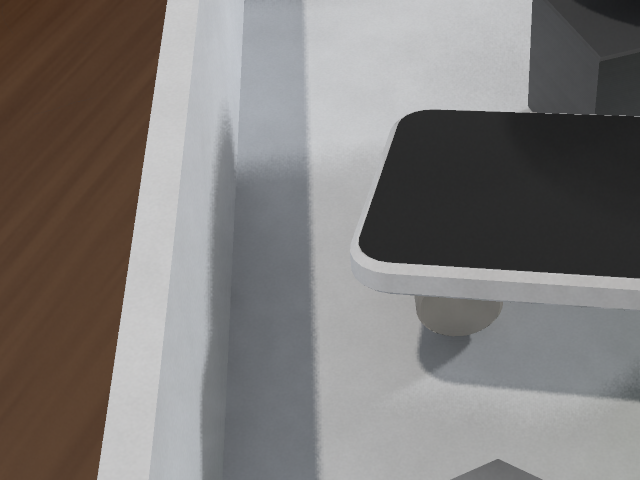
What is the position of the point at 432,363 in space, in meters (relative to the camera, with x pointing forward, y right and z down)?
(0.297, 0.029, 0.031)

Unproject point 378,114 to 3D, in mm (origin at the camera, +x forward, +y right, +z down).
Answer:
(382, 19, -41)

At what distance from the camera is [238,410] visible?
290mm

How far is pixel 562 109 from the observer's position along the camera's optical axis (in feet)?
1.151

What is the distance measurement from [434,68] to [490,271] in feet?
0.554

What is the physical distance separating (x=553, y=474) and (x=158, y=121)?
0.121 meters

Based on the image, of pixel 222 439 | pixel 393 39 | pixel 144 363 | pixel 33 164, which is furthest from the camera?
pixel 393 39

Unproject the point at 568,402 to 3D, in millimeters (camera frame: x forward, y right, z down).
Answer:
(283, 60, 39)

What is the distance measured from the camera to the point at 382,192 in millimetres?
273

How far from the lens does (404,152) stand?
0.288m

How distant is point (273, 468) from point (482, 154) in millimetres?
91

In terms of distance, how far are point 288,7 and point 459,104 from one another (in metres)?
0.092

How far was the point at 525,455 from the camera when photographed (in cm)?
27.2

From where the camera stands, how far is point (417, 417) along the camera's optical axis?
284 mm

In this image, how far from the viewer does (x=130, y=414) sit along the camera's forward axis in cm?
19.6

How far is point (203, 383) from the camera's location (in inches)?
10.04

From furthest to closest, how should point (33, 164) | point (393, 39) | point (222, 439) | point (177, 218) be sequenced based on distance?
point (393, 39) > point (33, 164) > point (222, 439) > point (177, 218)

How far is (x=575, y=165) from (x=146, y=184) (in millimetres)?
102

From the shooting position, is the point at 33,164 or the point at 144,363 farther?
the point at 33,164

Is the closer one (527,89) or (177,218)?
(177,218)

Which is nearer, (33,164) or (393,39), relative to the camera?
(33,164)

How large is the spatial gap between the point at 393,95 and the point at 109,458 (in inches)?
8.87

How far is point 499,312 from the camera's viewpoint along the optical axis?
0.297m
